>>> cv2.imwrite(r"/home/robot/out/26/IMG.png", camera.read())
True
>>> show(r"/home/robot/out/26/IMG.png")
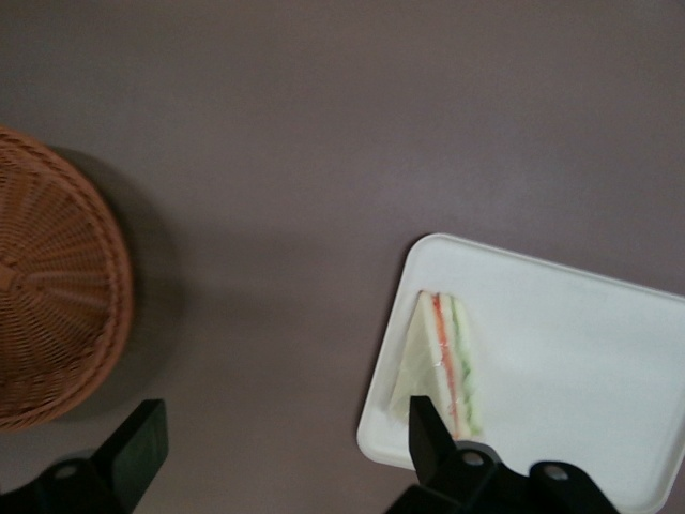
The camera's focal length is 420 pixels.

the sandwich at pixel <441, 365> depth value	458 mm
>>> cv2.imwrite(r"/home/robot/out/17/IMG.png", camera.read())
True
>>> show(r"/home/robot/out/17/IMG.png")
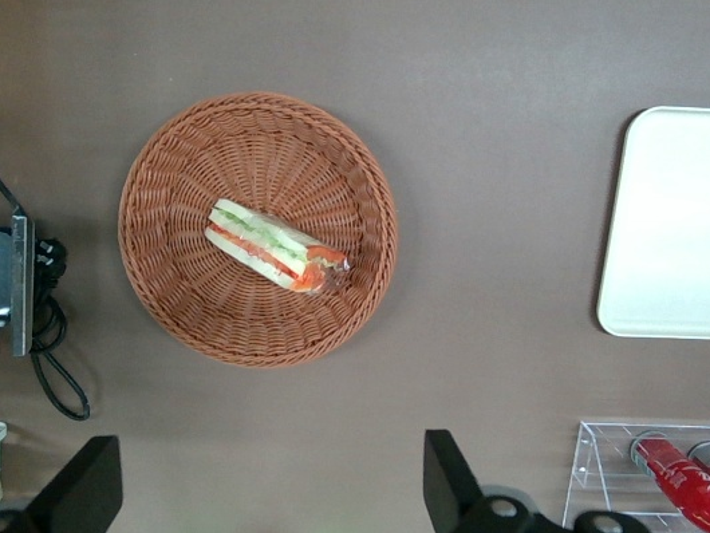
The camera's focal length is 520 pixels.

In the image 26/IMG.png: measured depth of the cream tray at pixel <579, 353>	462 mm
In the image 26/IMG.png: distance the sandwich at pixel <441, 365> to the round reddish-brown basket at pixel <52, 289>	416 mm
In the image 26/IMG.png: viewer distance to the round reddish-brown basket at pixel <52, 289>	422 mm
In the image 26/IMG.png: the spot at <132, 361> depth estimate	450 mm
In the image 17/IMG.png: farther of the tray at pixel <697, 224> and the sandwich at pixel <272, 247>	The tray
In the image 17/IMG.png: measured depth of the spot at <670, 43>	552 mm
